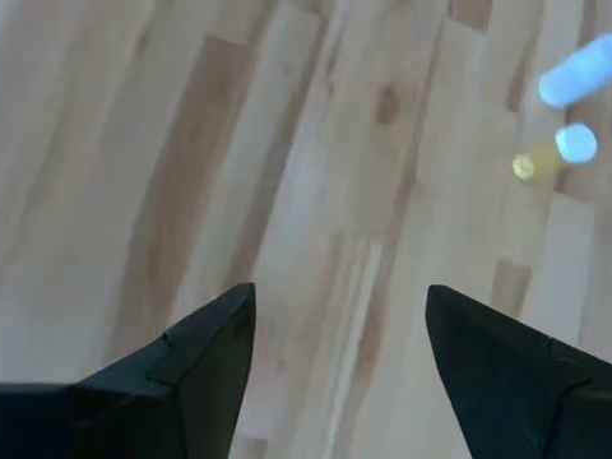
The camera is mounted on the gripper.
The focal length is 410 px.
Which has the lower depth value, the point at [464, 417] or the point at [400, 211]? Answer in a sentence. The nearer to the camera, of the point at [464, 417] and the point at [400, 211], is the point at [464, 417].
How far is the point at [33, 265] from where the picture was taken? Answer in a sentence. Along the camera's viewing axis, the point at [33, 265] is 27.3 cm out.
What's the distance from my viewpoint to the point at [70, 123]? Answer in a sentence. In this image, the depth of the point at [70, 123] is roughly 29.2 cm.
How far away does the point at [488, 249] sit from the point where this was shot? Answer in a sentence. Seen from the camera, the point at [488, 249] lies at a depth of 32.8 cm.
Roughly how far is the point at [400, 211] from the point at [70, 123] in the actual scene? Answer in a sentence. A string stretched from the point at [400, 211] to the point at [70, 123] would measure 24.9 cm.
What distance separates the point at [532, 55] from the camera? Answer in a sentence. From the lens, the point at [532, 55] is about 36.6 cm away.
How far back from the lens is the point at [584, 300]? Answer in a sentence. The point at [584, 300] sits 33.4 cm from the camera.
